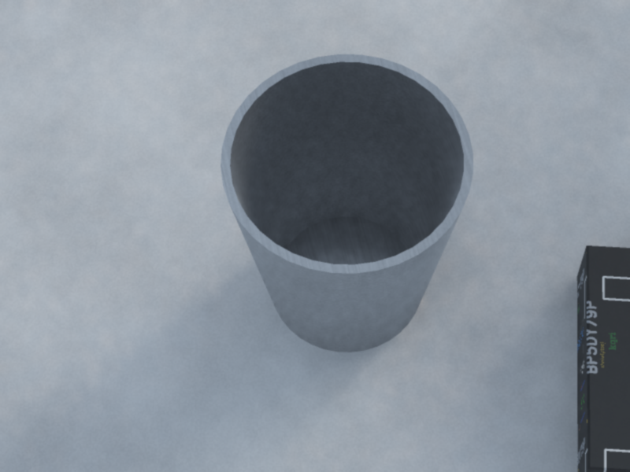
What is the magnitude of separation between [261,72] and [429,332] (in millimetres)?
128

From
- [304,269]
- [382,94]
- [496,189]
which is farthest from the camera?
[496,189]

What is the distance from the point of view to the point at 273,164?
542 mm

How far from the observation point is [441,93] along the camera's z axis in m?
0.511

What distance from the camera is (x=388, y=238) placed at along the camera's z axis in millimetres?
583

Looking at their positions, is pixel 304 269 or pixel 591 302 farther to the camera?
pixel 591 302

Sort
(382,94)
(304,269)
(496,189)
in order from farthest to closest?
(496,189) → (382,94) → (304,269)

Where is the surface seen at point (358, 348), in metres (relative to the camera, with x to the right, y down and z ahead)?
(0.016, 0.040, 0.563)

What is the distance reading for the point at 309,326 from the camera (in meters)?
0.546

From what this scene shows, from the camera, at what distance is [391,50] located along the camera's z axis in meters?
0.626

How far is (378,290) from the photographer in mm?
503

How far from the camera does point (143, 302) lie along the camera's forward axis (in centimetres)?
57.8

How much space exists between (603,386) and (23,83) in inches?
10.02

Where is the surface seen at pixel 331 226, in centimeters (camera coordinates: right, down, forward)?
(0.6, -0.3, 58.6)

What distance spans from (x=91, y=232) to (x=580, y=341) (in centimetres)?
18.4

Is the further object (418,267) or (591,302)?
(591,302)

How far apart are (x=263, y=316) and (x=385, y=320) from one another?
0.055 metres

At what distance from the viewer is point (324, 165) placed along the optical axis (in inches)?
22.08

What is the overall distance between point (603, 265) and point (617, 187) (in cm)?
5.4

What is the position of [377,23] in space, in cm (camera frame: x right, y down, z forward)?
(2.5, -8.4, 63.2)

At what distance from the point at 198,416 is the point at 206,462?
17mm

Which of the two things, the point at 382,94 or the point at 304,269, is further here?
the point at 382,94

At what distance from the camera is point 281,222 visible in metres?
0.569
